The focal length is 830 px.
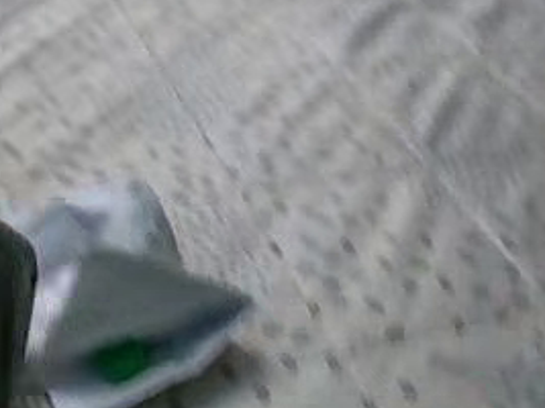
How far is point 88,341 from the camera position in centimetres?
27.6

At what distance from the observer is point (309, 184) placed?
39.5cm

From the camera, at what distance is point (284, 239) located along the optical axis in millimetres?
361

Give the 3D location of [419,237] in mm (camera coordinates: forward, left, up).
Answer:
(374, -65, -15)

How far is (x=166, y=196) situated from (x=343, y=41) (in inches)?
7.86

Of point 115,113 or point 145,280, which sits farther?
point 115,113

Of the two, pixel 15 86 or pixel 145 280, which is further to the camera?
pixel 15 86

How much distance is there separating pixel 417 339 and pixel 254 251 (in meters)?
0.08

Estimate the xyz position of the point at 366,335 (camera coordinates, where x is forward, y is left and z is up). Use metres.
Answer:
(0.322, -0.036, -0.051)

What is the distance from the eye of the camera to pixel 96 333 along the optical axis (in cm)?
27.6

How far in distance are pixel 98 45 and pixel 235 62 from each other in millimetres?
79

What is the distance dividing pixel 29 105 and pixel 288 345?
198 mm

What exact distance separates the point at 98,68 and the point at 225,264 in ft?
0.56

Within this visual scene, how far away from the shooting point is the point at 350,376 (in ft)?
1.00

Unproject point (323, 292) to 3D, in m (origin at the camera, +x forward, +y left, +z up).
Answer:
(0.337, -0.020, -0.036)

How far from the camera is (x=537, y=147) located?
45.2cm

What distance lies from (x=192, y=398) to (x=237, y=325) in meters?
0.03

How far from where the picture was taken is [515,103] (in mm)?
489

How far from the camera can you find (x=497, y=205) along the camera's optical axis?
15.85 inches

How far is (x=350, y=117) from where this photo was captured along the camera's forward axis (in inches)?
17.74
